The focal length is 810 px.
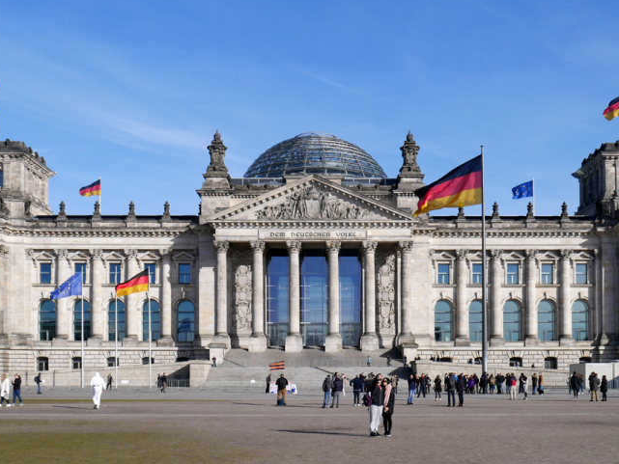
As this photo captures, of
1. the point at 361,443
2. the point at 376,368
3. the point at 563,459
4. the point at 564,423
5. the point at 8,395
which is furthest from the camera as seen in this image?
the point at 376,368

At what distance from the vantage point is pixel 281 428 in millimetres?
27327

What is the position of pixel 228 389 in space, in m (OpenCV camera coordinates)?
(-6.22, 12.09, 62.03)

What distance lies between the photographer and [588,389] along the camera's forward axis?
203ft

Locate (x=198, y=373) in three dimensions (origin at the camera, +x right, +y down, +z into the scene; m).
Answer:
(-8.97, 11.49, 65.43)

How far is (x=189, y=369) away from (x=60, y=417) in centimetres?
3419

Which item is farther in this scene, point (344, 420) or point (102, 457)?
point (344, 420)

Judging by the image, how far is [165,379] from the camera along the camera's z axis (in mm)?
57586

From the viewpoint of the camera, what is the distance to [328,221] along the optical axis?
77516mm

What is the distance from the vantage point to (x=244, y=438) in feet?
77.7

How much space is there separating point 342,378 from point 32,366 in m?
47.1

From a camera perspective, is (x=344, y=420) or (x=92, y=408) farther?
(x=92, y=408)

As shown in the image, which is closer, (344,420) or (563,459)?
(563,459)

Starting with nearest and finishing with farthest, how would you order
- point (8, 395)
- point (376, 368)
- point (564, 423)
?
point (564, 423), point (8, 395), point (376, 368)

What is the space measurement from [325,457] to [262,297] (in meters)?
59.7

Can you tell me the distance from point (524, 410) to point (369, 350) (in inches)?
1585

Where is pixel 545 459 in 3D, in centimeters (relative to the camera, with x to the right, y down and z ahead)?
(547, 529, 1861)

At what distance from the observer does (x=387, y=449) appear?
69.8 ft

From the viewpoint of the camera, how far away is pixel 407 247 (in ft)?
257

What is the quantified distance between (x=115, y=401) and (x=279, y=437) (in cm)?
2315

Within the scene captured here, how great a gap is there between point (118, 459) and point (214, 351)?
5529 centimetres

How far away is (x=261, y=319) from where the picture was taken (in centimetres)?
7892

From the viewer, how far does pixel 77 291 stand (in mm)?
65517
